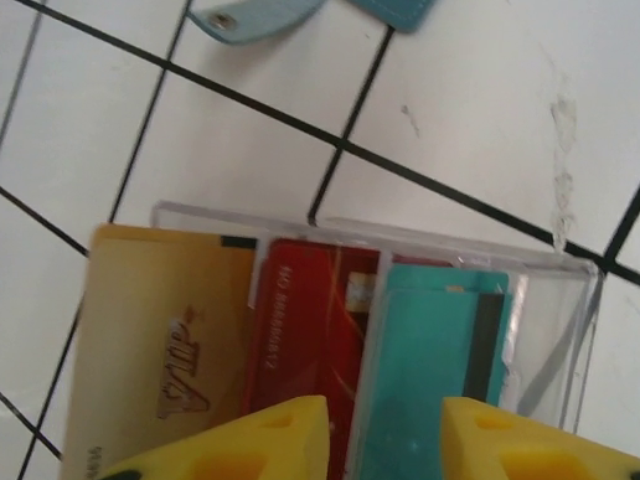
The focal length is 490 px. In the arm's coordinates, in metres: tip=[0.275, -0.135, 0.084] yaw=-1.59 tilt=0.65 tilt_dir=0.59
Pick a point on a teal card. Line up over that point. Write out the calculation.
Teal card: at (435, 388)
Where the gripper would land: (429, 387)
Offset right in the picture ≈ 0.001 m
Offset up in the picture ≈ -0.001 m
Picture right, in the arm's axes = (cos(yaw), sin(yaw)) = (cos(-1.59), sin(-1.59)) = (-0.019, -1.000)
Picture up, in the arm's axes = (-sin(yaw), cos(yaw)) = (1.000, -0.019)
Move = offset right · picture right + offset up · picture up = 0.001 · (-0.019, -1.000) + (-0.001) · (1.000, -0.019) = (-0.001, -0.001) m
Target = tip + move = (0.275, -0.135) + (-0.001, -0.001) = (0.274, -0.136) m
Length of the move = √((-0.001)² + (-0.001)²) = 0.001 m
Lined up to begin with (within 0.02 m)? 0.001 < 0.02, so yes
